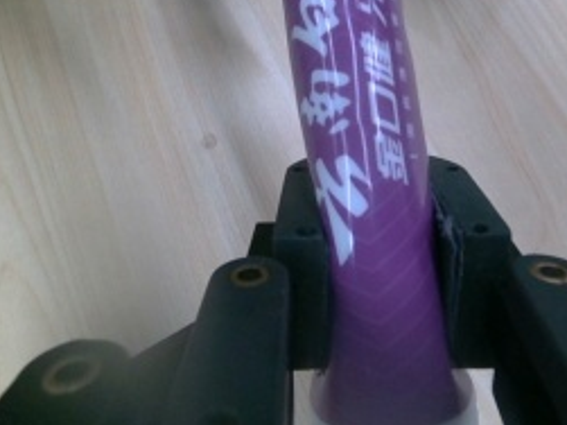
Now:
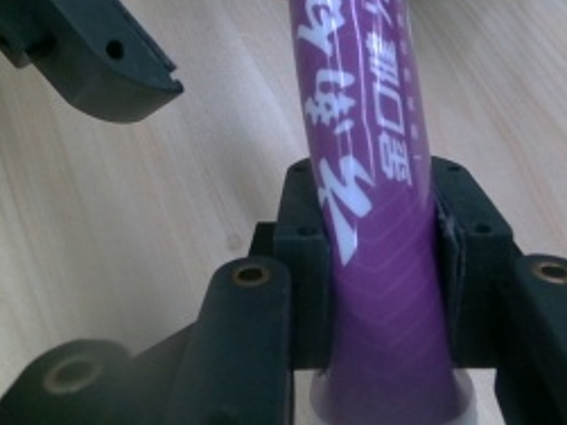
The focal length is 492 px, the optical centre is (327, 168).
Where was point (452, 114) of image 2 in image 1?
[424, 40]
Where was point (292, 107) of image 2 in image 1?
[274, 31]
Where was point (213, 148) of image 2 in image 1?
[199, 65]
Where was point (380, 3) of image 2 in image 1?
moved
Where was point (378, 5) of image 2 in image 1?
moved
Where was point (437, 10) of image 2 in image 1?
out of view
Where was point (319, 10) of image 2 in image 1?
moved
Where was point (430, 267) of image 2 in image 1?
on the gripper
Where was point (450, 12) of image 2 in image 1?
out of view
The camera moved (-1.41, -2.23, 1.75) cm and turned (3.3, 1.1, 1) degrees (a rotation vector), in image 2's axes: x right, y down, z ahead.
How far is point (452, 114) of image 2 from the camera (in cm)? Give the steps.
In image 1: (424, 40)
Lens distortion: small
Corrected for the turn = (424, 40) rotated by (-3.3, -1.1, -1) degrees = (411, 69)
Parallax in y = 69 − 114 = -45 px
Pixels from centre = 69 − 168 = -99 px
Depth = (focal length × move down − pixels from centre × move ahead) / parallax = (492 × (-2.23) − (-99) × 1.75) / (-45) = (-1097.16 − (-173.25)) / (-45) = -923.91 / (-45) = 20.5 cm
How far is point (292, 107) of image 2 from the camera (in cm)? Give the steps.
In image 1: (274, 31)
Lens distortion: small
Corrected for the turn = (274, 31) rotated by (-3.3, -1.1, -1) degrees = (263, 62)
Parallax in y = 62 − 107 = -45 px
Pixels from centre = 62 − 168 = -106 px
Depth = (focal length × move down − pixels from centre × move ahead) / parallax = (492 × (-2.23) − (-106) × 1.75) / (-45) = (-1097.16 − (-185.5)) / (-45) = -911.66 / (-45) = 20.3 cm
